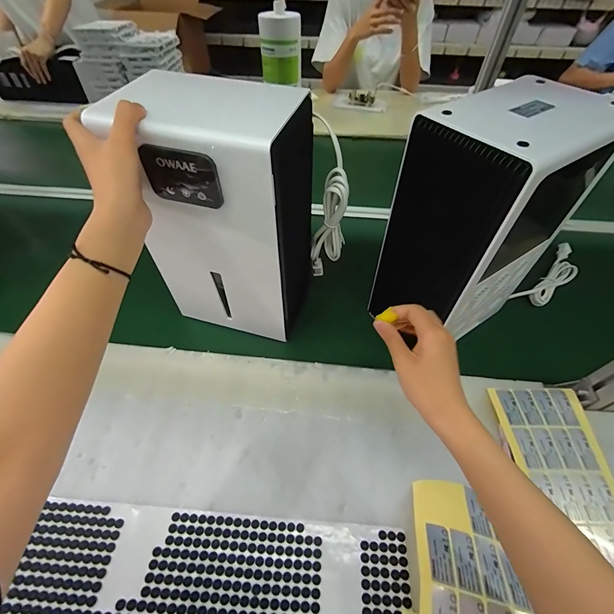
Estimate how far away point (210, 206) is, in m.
0.390
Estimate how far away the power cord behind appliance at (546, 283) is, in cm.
62.7
